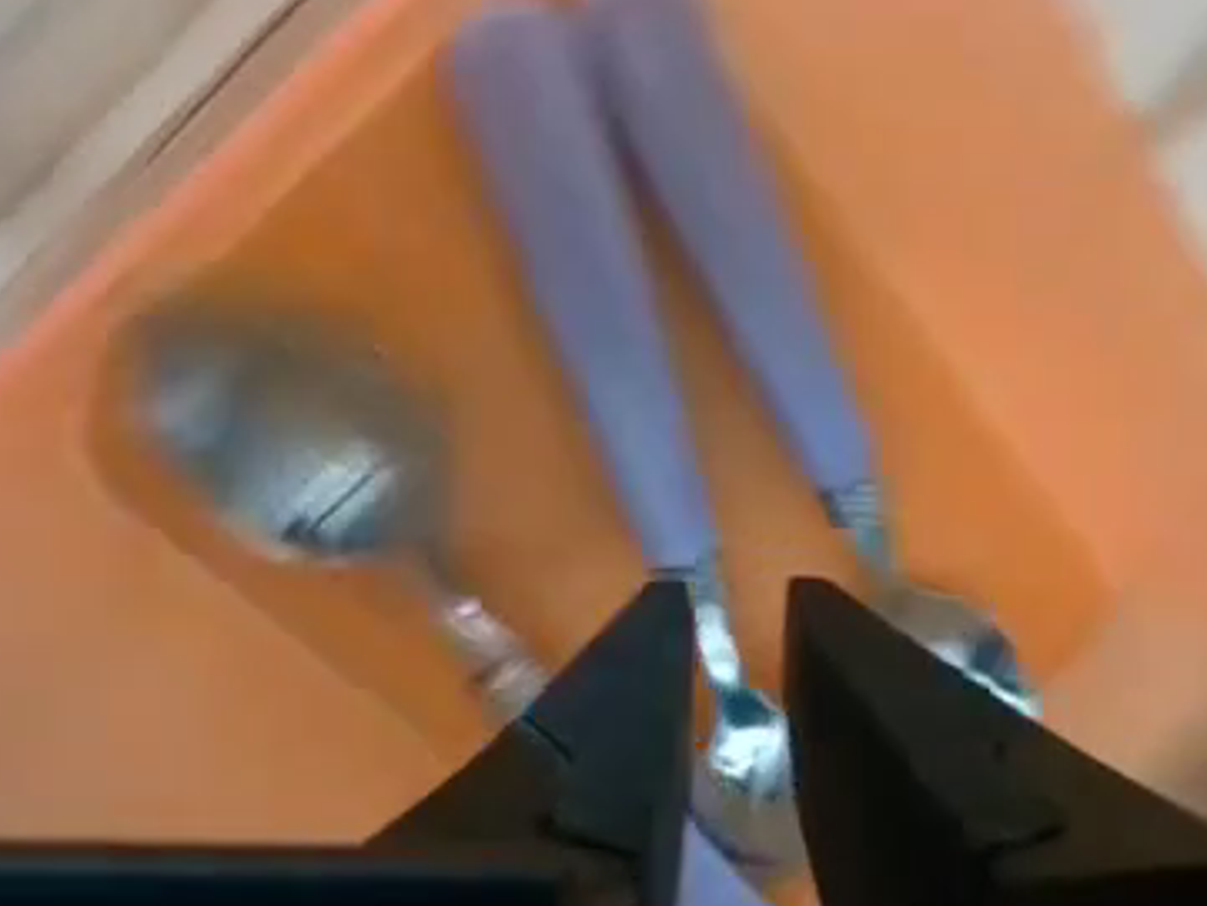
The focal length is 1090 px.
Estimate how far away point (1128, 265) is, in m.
0.188
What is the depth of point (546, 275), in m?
0.147
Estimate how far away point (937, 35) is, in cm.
16.4
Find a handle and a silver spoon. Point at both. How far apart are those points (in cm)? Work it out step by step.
Handle: pixel (646, 18), depth ≈ 14.3 cm
Silver spoon: pixel (282, 419), depth ≈ 14.4 cm
Offset in the image plane ≈ 7.2 cm
Depth offset = 14.4 - 14.3 = 0.1 cm
Straight-line distance = √(offset in the image plane² + depth offset²) = √(7.2² + 0.1²) = 7.2 cm
